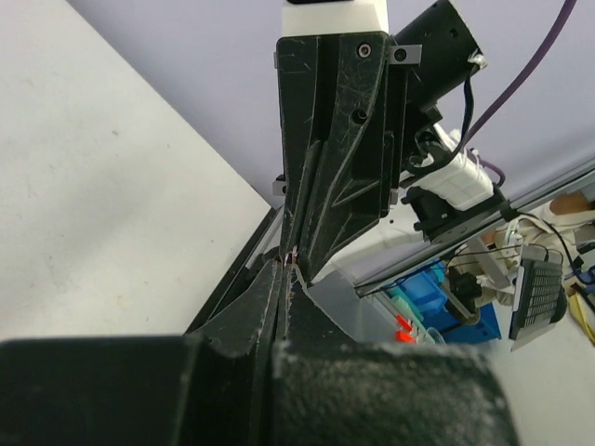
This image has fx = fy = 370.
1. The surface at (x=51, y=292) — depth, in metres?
Somewhere near 0.458 metres.
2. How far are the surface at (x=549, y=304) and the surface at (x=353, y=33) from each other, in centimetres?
About 84.0 centimetres apart.
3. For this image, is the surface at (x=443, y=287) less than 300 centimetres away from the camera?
yep
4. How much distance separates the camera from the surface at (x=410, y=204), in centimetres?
Somewhere near 54.7 centimetres.
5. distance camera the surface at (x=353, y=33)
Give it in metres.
Approximately 0.176 metres.
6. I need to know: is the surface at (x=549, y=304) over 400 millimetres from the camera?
yep
